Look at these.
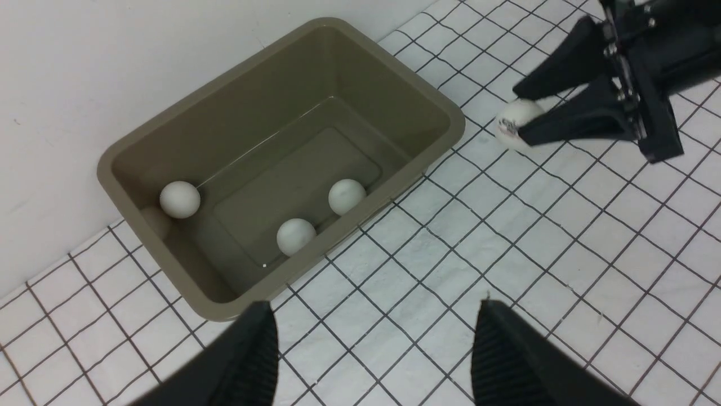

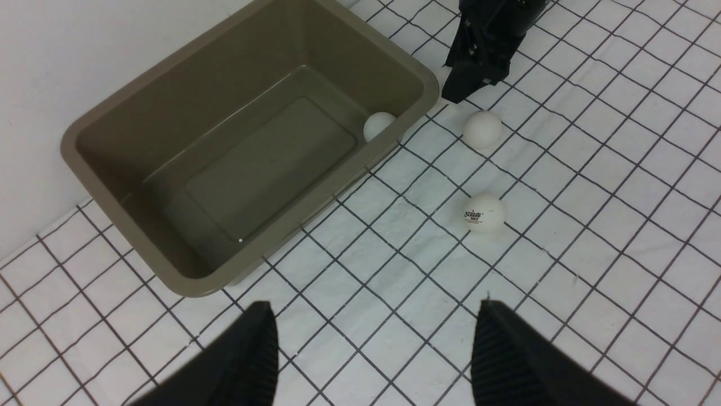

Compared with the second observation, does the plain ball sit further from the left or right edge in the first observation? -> right
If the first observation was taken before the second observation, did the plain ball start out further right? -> no
